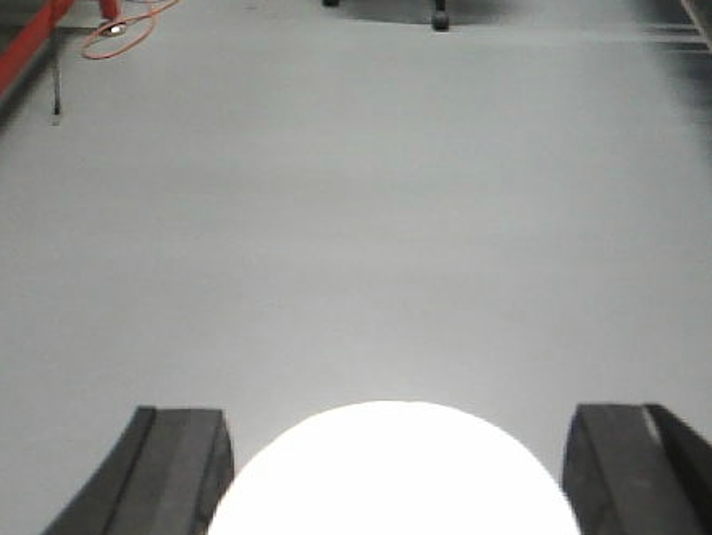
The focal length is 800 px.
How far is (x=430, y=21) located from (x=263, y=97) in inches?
24.09

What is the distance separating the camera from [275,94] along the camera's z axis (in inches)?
81.13

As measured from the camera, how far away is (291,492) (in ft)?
0.38

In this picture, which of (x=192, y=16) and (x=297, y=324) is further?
(x=192, y=16)

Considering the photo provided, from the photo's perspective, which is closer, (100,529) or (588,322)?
(100,529)

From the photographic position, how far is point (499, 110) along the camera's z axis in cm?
201.0

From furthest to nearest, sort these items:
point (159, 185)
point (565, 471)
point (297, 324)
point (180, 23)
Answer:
point (180, 23), point (159, 185), point (297, 324), point (565, 471)

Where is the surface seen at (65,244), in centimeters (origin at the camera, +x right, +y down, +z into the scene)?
(-58.5, -4.7, 165.8)

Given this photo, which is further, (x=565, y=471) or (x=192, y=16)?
(x=192, y=16)

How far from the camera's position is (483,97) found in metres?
2.05

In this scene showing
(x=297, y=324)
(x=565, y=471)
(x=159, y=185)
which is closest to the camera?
(x=565, y=471)

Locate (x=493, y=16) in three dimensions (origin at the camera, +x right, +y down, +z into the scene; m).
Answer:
(0.410, -0.750, 2.365)

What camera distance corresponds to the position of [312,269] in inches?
63.07

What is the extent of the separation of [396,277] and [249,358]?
0.34 m

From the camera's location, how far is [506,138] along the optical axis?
1925mm

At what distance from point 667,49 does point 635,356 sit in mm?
1178

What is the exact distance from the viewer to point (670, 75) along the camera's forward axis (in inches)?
84.08

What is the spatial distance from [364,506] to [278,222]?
159.8cm

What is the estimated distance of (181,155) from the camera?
1.87 m

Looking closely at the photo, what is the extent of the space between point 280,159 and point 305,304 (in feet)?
1.55

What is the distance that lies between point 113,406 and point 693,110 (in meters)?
1.56

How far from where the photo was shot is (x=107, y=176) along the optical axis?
5.965 ft

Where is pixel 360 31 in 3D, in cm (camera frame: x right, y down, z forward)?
(1.4, -68.1, 229.8)
